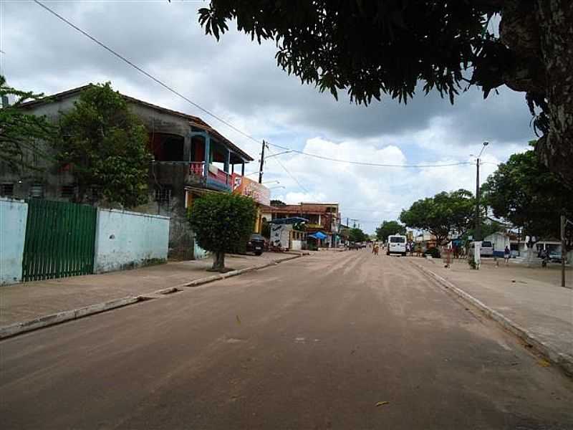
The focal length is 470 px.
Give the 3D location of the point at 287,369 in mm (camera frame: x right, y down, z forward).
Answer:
(13, 1799, 5500)

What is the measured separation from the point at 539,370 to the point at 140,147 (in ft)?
64.1

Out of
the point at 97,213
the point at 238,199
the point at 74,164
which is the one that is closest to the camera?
the point at 97,213

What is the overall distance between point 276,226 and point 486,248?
34.7 meters

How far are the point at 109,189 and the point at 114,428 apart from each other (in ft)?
62.4

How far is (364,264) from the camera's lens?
3002 centimetres

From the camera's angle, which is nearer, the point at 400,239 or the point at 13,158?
the point at 13,158

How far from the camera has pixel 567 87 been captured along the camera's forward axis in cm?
330

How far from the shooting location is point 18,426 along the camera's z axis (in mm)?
3826

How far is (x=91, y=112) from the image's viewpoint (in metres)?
21.1

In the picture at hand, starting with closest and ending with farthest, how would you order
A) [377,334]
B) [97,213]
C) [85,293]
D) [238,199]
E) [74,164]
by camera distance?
[377,334] < [85,293] < [97,213] < [238,199] < [74,164]

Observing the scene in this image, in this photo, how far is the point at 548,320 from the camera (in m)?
9.48

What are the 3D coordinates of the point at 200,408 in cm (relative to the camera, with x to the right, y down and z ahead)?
(-77, 173, 422)

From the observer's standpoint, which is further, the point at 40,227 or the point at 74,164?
the point at 74,164

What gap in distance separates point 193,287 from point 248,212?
522 centimetres

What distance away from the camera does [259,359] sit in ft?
19.4

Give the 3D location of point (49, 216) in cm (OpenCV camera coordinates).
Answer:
(-665, 3, 1326)

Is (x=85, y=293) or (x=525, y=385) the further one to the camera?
(x=85, y=293)

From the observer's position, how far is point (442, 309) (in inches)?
436

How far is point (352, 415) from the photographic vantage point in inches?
163

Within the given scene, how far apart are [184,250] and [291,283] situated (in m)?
9.75

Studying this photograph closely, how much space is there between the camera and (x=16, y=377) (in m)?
5.19

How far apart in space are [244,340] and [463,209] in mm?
54264
